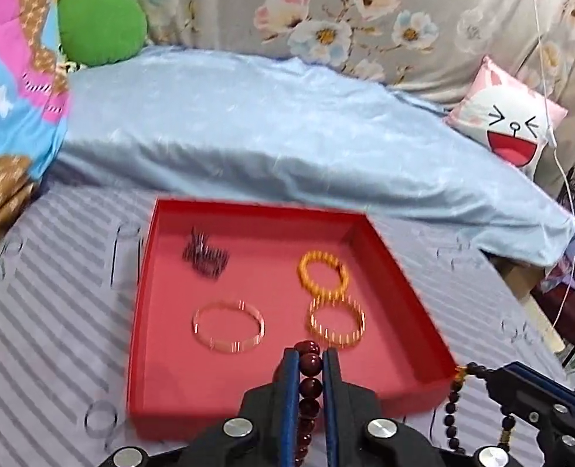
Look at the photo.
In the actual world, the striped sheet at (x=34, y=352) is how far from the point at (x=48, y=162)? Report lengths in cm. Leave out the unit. 32.7
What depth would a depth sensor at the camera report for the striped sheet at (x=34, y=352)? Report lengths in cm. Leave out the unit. 22.9
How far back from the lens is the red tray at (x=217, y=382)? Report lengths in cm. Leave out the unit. 25.3
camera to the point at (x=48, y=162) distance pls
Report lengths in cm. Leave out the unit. 44.2
